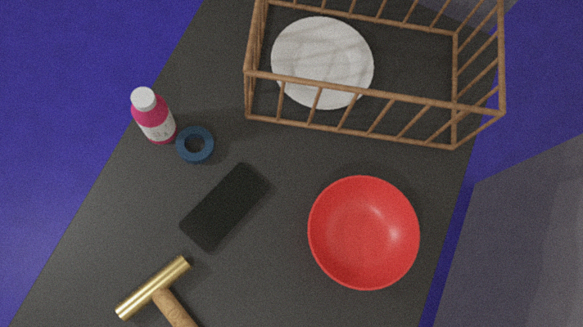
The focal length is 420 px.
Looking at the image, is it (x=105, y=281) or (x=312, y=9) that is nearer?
(x=105, y=281)

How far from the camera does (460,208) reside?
4.553 ft

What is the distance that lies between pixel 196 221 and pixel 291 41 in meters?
0.346

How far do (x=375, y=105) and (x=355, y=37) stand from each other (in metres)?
0.128

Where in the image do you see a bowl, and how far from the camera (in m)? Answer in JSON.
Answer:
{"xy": [363, 232], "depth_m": 0.654}

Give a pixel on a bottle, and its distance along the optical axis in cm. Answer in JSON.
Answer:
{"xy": [153, 115], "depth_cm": 58.1}

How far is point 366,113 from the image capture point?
2.354 feet

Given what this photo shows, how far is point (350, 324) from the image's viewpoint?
618 mm

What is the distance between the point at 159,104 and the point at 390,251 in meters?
0.402

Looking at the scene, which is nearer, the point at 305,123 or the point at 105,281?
the point at 105,281

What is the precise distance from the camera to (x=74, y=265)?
0.608 metres

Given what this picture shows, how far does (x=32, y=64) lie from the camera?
139.6 cm

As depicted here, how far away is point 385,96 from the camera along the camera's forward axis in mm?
557

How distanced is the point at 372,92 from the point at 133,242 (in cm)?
40.6

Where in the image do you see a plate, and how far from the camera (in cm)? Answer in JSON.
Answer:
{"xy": [323, 60], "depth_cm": 73.5}

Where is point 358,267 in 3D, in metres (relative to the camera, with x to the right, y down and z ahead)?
(0.102, 0.158, 0.633)

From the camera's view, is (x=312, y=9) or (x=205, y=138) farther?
(x=312, y=9)

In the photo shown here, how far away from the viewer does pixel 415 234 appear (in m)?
0.618

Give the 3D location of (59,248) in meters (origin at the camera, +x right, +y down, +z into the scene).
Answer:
(-0.334, 0.123, 0.612)

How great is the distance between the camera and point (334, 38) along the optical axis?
0.746m

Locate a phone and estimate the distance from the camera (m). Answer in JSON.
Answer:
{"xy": [224, 208], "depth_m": 0.642}
